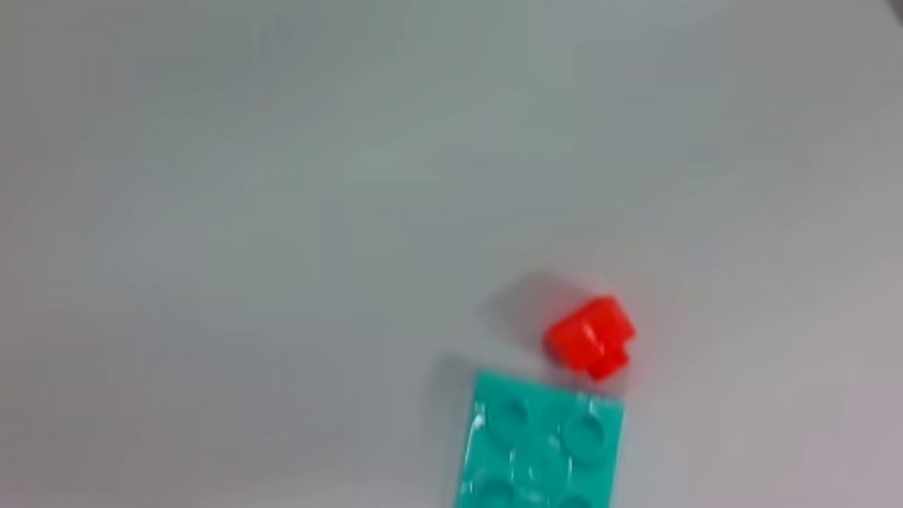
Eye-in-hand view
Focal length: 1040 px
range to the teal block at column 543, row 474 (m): 0.21
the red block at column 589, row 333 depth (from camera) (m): 0.22
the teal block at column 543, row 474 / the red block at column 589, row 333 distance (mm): 30
